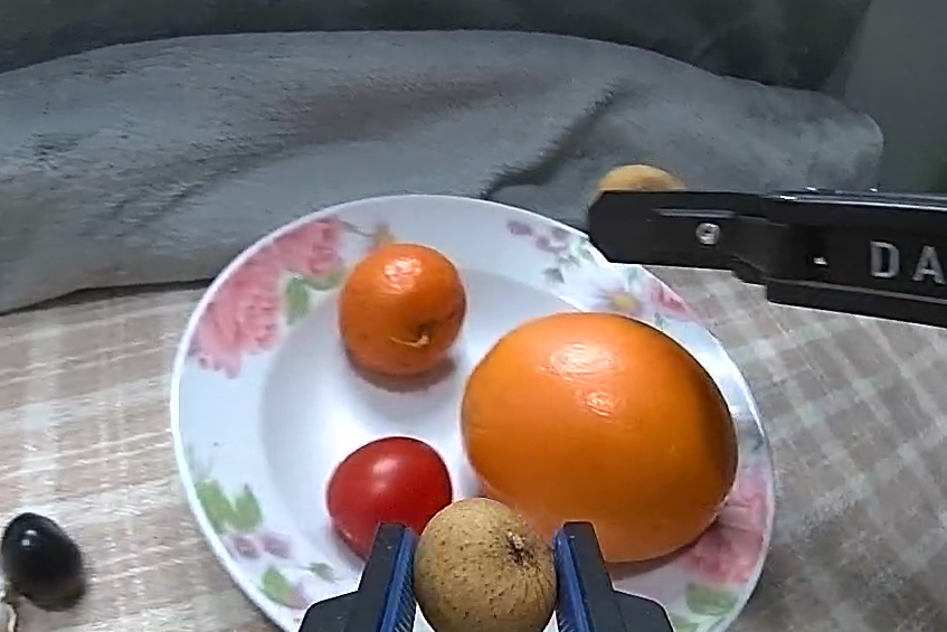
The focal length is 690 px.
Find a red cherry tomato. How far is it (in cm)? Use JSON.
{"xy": [389, 479], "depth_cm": 17.0}
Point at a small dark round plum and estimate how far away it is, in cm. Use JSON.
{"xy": [41, 559], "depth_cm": 14.2}
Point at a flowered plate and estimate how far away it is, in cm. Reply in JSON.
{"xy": [265, 393], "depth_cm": 19.2}
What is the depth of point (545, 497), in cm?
16.3
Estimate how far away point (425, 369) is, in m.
0.217
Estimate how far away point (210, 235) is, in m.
0.225
